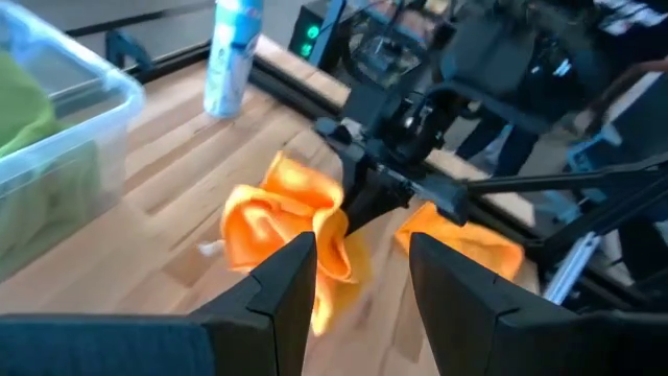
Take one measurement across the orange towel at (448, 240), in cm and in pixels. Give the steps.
Physical size ≈ 19.4 cm
Edge pixels: (406, 221), (516, 272)
Size in the image = √((516 − 406)² + (272 − 221)²) = 121 px
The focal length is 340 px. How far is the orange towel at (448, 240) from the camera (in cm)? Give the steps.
Depth = focal length × physical size ÷ size in the image = 340 × 19.4 ÷ 121 = 54.5 cm
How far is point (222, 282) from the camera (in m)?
0.375
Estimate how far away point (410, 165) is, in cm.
30.7
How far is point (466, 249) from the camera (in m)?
0.515
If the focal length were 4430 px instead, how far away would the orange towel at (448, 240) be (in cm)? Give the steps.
Depth = focal length × physical size ÷ size in the image = 4430 × 19.4 ÷ 121 = 710.3 cm
